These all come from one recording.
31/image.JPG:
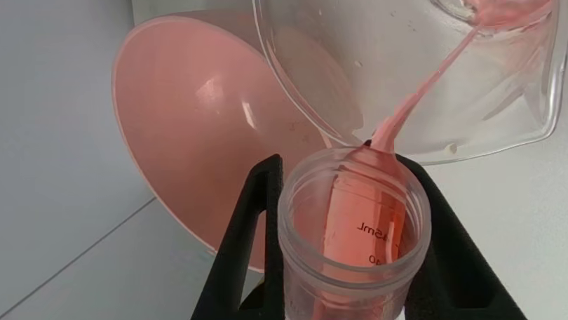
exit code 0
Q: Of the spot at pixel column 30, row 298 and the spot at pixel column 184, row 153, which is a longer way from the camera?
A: The spot at pixel column 30, row 298.
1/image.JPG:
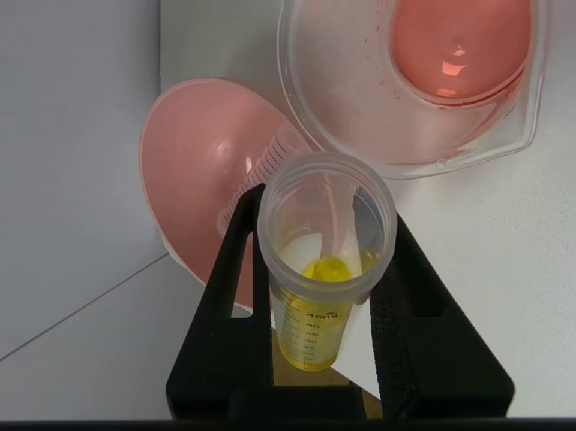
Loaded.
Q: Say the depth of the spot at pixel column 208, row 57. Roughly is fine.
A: 0.28 m.
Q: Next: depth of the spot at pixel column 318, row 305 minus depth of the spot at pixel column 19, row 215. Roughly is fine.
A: -0.18 m.
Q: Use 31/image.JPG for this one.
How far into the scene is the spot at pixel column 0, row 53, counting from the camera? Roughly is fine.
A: 0.26 m.
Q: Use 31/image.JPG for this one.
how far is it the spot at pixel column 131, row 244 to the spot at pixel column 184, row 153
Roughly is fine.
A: 0.20 m.
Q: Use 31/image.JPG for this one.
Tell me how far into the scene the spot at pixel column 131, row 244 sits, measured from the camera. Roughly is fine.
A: 0.45 m.
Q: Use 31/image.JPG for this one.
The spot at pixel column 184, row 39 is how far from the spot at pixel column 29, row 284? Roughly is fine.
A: 0.25 m.
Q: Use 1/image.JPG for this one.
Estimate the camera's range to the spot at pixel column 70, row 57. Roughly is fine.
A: 0.25 m.
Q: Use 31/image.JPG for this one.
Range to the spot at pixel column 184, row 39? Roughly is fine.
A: 0.23 m.
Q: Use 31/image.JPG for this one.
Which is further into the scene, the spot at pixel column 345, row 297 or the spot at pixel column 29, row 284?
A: The spot at pixel column 29, row 284.
